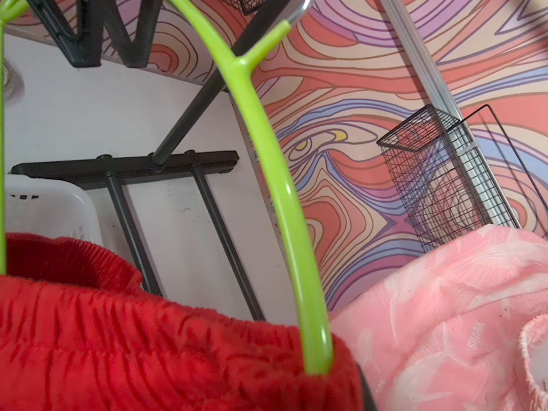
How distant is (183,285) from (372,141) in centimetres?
44.1

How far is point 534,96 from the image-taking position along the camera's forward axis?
0.460 meters

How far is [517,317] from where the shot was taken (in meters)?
0.279

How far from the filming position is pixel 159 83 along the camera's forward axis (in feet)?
2.509

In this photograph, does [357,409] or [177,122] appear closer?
[357,409]

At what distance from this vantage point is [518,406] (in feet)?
0.727

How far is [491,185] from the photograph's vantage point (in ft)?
1.551

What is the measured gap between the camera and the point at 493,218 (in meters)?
0.476

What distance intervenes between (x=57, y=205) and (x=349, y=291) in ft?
1.744

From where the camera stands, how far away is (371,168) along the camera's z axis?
2.204 ft

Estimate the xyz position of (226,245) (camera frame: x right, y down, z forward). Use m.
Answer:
(-0.088, 0.073, 0.678)

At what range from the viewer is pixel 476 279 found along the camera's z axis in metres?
0.333

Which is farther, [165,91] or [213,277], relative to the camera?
[165,91]

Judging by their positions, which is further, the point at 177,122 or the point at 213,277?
the point at 213,277

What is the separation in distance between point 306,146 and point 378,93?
0.683 feet

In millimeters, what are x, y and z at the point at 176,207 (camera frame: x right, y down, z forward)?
(-176, 2, 661)
